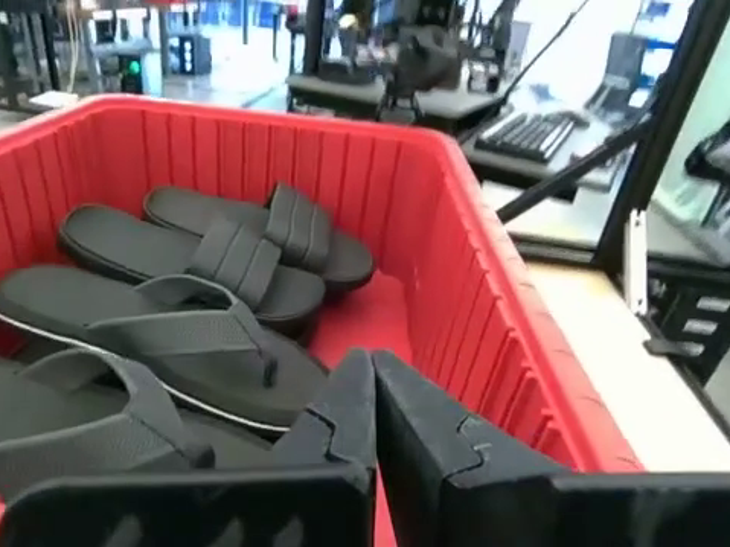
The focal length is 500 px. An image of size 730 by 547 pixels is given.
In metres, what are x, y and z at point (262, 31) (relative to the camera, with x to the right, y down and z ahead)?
(-1.118, -2.636, 5.295)

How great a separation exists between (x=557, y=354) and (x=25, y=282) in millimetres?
387

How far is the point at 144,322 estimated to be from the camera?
12.96 inches

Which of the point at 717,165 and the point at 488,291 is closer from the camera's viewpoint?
the point at 488,291

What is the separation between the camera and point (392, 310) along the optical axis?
623mm

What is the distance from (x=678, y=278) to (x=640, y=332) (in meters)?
0.21

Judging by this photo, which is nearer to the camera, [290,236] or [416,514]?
[416,514]

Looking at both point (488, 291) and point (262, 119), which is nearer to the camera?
point (488, 291)

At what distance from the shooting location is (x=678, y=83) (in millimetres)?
677

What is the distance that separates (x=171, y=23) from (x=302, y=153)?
5.55 m

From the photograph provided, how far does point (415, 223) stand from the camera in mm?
617

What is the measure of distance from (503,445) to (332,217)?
23.51 inches

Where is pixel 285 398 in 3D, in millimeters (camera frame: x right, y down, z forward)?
(-59, 92, 360)

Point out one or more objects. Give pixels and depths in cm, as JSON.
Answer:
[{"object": "slides", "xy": [139, 329], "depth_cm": 33.0}]

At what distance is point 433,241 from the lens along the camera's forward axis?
512 millimetres

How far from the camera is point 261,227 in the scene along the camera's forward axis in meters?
0.53

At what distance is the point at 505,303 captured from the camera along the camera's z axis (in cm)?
29.0

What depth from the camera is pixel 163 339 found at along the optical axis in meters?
0.33
